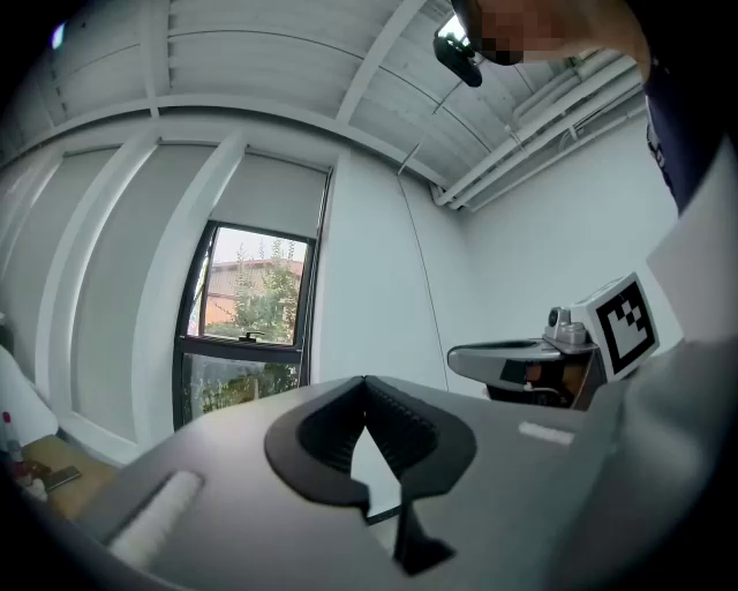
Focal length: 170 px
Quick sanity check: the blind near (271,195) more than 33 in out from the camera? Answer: yes
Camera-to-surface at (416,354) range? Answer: 39.3 in
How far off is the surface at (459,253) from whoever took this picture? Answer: 62.4 in
